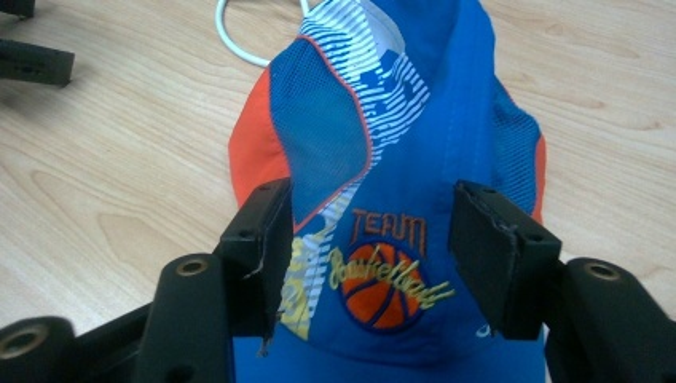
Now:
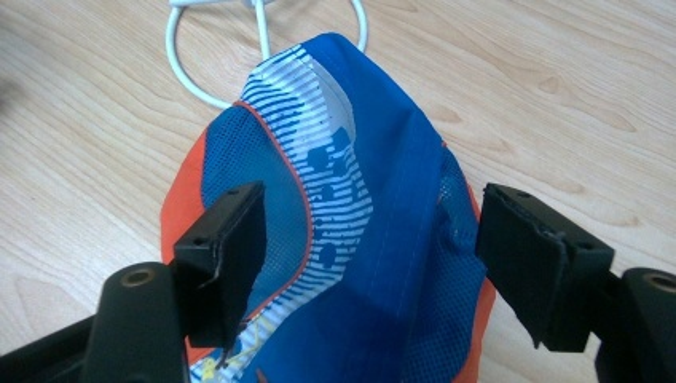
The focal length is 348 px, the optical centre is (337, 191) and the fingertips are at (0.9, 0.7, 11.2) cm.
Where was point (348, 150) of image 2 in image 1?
[398, 62]
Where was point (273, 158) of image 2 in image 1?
[331, 81]
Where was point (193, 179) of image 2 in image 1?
[262, 103]
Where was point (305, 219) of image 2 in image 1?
[363, 132]
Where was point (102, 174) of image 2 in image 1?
[169, 127]
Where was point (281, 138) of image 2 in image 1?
[336, 65]
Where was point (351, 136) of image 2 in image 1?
[400, 51]
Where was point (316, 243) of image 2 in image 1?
[376, 148]
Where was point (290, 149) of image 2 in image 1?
[345, 73]
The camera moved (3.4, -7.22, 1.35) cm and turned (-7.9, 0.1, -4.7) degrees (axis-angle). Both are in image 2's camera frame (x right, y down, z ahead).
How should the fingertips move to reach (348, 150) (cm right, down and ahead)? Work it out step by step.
Same point in image 1: (398, 62)
Lens distortion: small
With the camera's turn undone = (398, 62) rotated by (7.9, -0.1, 4.7) degrees = (414, 10)
Shift in y = 10 - 150 = -140 px
Pixels from centre = 10 - 191 = -181 px
Depth = (focal length * move down - pixels from centre * move ahead) / shift = (348 * (-7.22) - (-181) * 1.35) / (-140) = (-2512.56 - (-244.35)) / (-140) = -2268.21 / (-140) = 16.2 cm
Right of the camera = (x - centre x) * depth / focal length = (348 - 337) * 16.2 / 348 = 0.5 cm
Down from the camera = (y - centre y) * depth / focal length = (150 - 191) * 16.2 / 348 = -1.9 cm
Offset = (right, down, depth) - fingertips = (0.5, -1.9, 16.2) - (0.9, 0.7, 11.2) = (-0.4, -2.6, 5.0) cm
Between the fingers? no
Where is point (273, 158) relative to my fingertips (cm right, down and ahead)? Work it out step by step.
Same point in image 1: (331, 81)
Lens distortion: small
With the camera's turn undone = (331, 81) rotated by (7.9, -0.1, 4.7) degrees = (342, 25)
Shift in y = 25 - 158 = -133 px
Pixels from centre = 25 - 191 = -166 px
Depth = (focal length * move down - pixels from centre * move ahead) / shift = (348 * (-7.22) - (-166) * 1.35) / (-133) = (-2512.56 - (-224.1)) / (-133) = -2288.46 / (-133) = 17.2 cm
Right of the camera = (x - centre x) * depth / focal length = (273 - 337) * 17.2 / 348 = -3.2 cm
Down from the camera = (y - centre y) * depth / focal length = (158 - 191) * 17.2 / 348 = -1.6 cm
Offset = (right, down, depth) - fingertips = (-3.2, -1.6, 17.2) - (0.9, 0.7, 11.2) = (-4.1, -2.3, 6.0) cm
Between the fingers? no
